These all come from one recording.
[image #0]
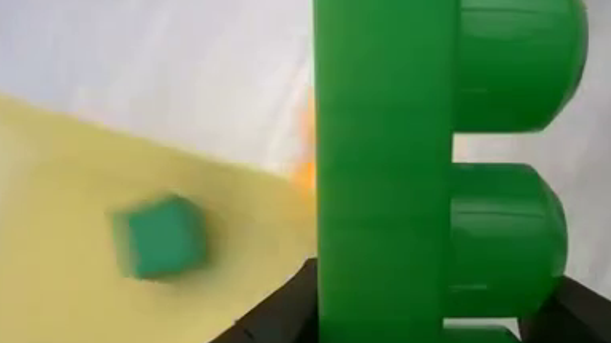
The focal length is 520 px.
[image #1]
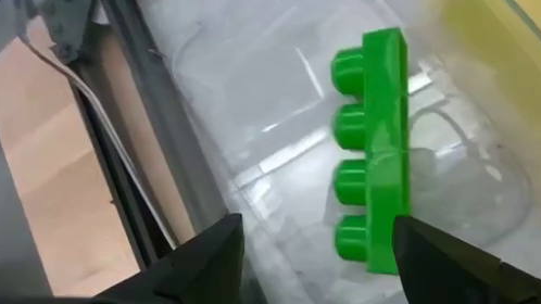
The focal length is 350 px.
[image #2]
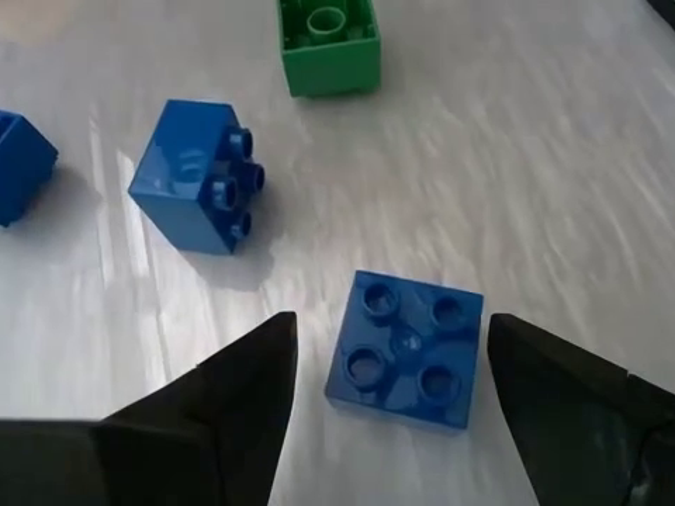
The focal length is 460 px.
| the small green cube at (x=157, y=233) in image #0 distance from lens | 237 mm |
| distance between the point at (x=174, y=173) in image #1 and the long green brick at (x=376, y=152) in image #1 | 143 mm |
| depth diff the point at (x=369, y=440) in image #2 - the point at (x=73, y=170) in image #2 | -47 mm |
